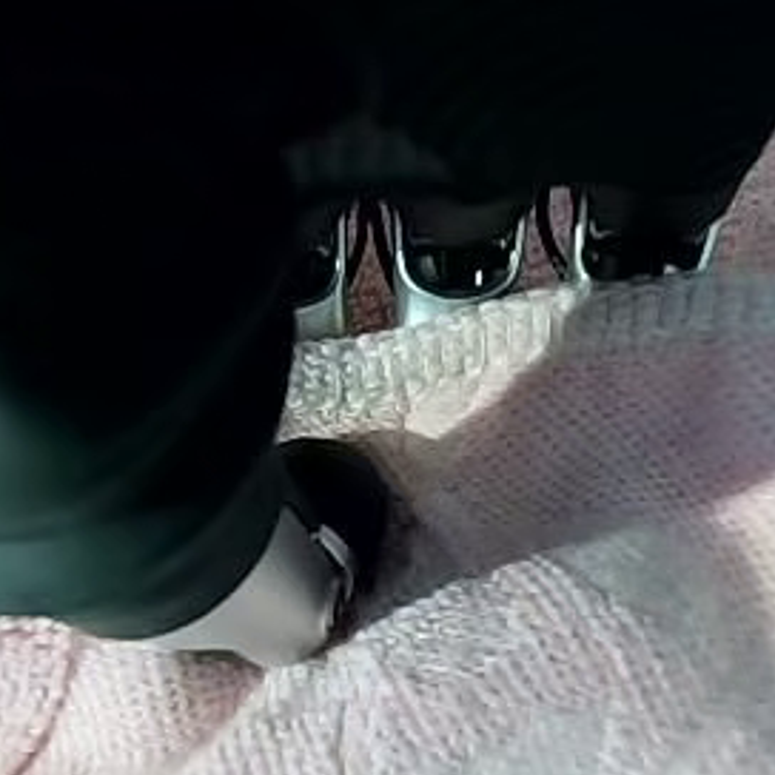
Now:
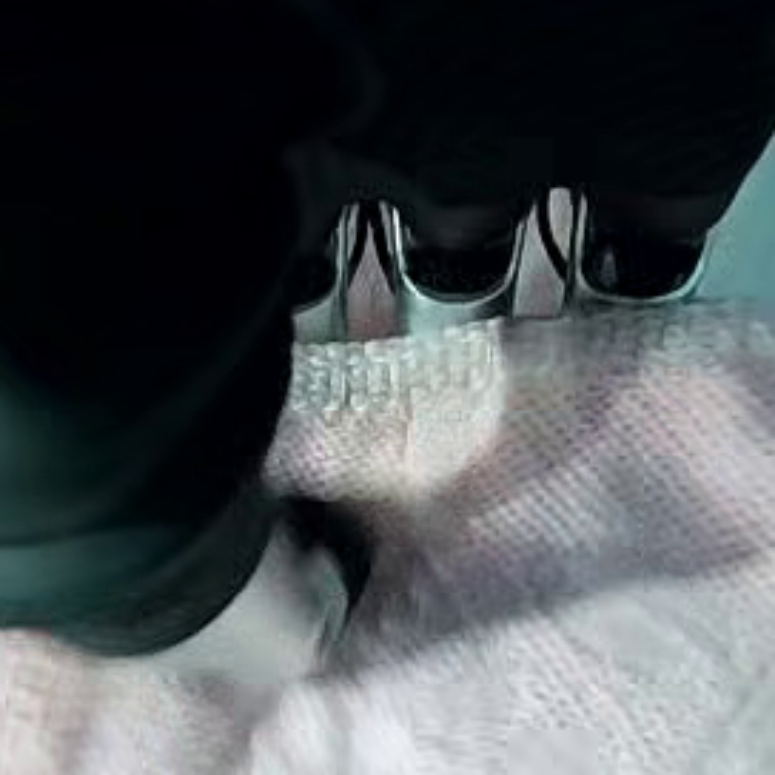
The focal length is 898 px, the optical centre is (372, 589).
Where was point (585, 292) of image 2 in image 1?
moved
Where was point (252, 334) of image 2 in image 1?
on the gripper
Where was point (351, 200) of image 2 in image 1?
on the gripper
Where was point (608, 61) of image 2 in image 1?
on the gripper
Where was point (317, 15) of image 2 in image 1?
on the gripper
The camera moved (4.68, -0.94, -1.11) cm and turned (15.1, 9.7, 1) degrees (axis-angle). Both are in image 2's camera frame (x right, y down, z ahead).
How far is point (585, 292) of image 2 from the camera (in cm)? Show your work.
Same point in image 1: it moved, so can't triangulate
Estimated depth ≈ 11.0 cm
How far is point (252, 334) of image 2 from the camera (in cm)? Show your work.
Same point in image 1: it moves with the camera, so can't triangulate
Estimated depth ≈ 7.6 cm
